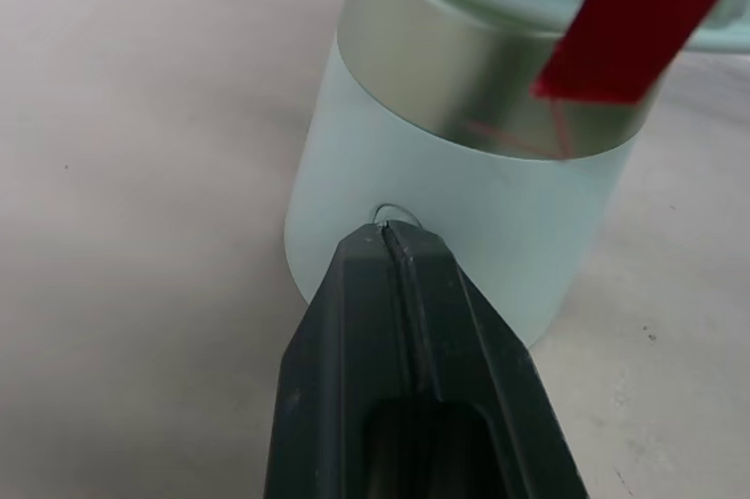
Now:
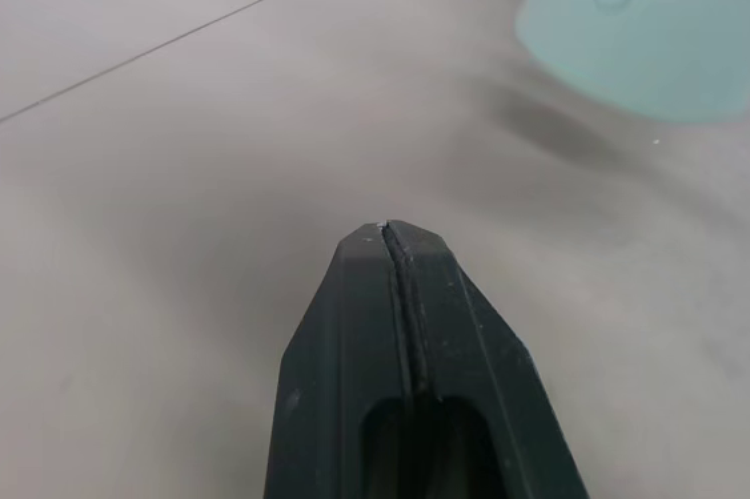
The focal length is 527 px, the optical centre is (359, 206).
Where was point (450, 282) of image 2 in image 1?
on the gripper
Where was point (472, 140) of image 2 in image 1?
[159, 224]
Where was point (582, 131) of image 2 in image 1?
hidden
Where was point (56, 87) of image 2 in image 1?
out of view
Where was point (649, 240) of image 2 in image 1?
hidden
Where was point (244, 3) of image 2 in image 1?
out of view
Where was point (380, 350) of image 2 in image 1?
on the gripper
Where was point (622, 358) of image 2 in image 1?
out of view
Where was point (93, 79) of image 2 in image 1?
out of view
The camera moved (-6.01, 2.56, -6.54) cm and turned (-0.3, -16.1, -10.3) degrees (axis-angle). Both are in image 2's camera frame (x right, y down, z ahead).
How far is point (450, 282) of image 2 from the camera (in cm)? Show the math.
Match in image 1: it moves with the camera, so can't triangulate
Depth by eye ≈ 7.1 cm
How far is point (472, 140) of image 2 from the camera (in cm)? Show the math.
Match in image 1: (159, 224)
Lens distortion: small
Without the rotation = (159, 224) rotated by (0.3, 16.1, 10.3) degrees = (315, 199)
Shift in x = 315 − 472 = -157 px
Pixels from centre = 315 − 359 = -44 px
Depth = (focal length × move right − pixels from centre × move ahead) / shift = (527 × (-6.01) − (-44) × (-6.54)) / (-157) = (-3167.27 − 287.76) / (-157) = -3455.03 / (-157) = 22.0 cm
